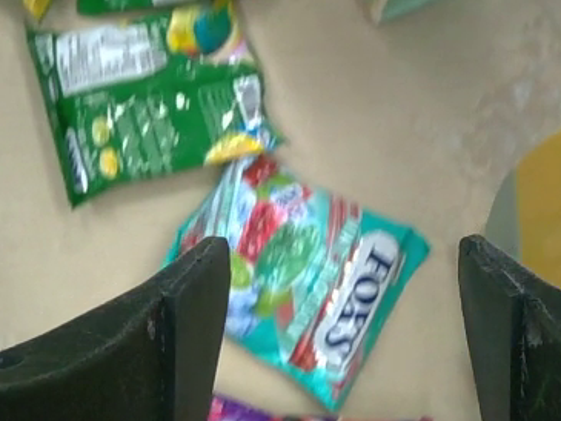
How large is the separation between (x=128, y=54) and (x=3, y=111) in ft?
0.321

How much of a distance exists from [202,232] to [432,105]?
207 mm

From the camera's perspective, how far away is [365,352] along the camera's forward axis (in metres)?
0.412

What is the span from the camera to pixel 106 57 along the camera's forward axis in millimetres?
433

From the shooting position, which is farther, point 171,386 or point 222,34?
point 222,34

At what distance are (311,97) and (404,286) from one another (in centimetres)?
15.9

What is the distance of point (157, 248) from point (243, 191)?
0.076 metres

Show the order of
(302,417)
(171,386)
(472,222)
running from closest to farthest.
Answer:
(171,386)
(302,417)
(472,222)

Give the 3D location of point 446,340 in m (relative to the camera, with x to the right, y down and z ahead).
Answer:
(0.120, 0.094, 0.430)

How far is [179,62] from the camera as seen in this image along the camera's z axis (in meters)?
0.429

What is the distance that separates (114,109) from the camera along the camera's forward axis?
0.418 metres

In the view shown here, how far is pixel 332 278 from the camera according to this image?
1.302 ft

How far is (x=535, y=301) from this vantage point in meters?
0.095

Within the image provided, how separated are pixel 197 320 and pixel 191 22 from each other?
366mm

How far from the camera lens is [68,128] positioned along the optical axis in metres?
0.420

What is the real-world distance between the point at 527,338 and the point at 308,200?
1.063 ft

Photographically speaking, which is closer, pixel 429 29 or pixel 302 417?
pixel 302 417

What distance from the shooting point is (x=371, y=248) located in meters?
0.409

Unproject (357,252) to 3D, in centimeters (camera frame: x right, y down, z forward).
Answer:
(5.2, 2.8, 40.5)

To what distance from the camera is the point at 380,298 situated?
0.408m

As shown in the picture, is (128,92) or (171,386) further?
(128,92)

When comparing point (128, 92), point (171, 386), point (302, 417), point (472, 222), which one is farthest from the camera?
point (472, 222)

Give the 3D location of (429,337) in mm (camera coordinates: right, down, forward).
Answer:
(107, 91, 430)
